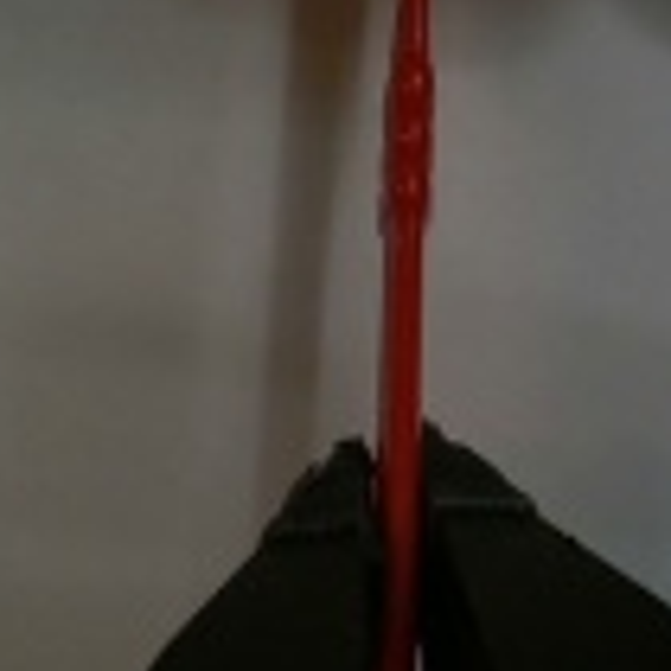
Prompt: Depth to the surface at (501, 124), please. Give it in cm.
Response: 19.3 centimeters.

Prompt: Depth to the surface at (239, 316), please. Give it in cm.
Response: 19.5 centimeters.

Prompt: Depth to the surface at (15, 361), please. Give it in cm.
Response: 20.0 centimeters.

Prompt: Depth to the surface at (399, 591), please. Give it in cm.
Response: 11.5 centimeters.

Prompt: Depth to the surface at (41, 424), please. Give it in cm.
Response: 19.8 centimeters.

